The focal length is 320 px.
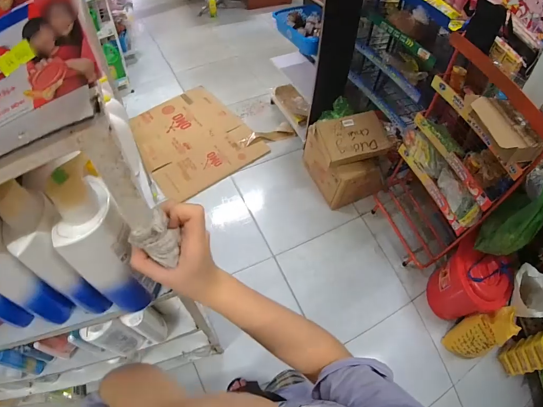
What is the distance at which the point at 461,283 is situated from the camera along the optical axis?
1091 millimetres

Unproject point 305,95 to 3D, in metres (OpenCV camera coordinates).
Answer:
(0.202, -0.579, 1.684)

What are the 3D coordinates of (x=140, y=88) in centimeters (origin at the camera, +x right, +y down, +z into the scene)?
(-85.8, -78.0, 193.8)

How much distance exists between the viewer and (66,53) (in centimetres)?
12.8

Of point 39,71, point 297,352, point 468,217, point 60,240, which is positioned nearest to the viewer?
point 39,71

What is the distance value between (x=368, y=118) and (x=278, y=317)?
1274 mm

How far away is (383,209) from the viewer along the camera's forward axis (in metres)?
1.562

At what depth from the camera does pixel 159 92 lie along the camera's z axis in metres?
1.920

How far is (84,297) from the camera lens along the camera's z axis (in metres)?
0.327

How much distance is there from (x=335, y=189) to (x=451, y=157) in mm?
577

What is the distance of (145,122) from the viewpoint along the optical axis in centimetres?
181.3

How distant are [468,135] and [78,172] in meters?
1.766

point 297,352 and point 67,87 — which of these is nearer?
point 67,87

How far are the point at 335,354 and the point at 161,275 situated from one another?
22.1 centimetres

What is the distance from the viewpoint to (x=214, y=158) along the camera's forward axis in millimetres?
1685

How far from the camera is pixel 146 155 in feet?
5.416

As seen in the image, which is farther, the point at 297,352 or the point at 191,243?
the point at 297,352

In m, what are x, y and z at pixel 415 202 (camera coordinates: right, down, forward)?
(0.760, -0.002, 1.567)

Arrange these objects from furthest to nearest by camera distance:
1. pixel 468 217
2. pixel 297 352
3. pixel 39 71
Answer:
pixel 468 217 > pixel 297 352 > pixel 39 71

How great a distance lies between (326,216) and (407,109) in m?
0.737

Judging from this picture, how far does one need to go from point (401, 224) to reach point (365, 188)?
28.0 centimetres

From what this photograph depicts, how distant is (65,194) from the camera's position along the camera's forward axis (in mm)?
213
